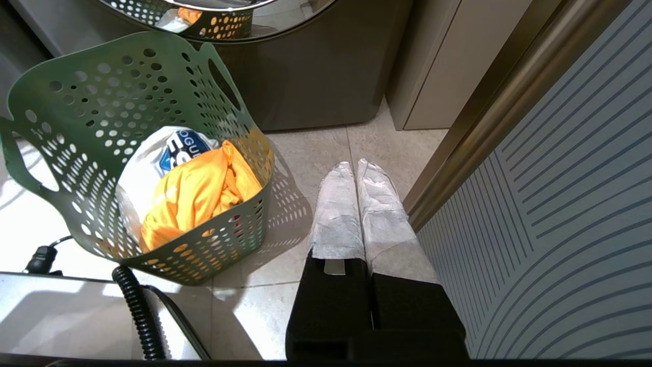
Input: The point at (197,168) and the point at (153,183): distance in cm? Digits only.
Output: 9.6
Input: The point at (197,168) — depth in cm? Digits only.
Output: 62.3
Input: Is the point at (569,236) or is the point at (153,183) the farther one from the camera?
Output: point at (153,183)
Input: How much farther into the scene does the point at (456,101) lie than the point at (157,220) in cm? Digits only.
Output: 22.6
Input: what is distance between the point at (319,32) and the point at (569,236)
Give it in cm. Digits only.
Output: 51.5
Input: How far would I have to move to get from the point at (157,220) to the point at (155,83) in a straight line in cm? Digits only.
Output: 27.1
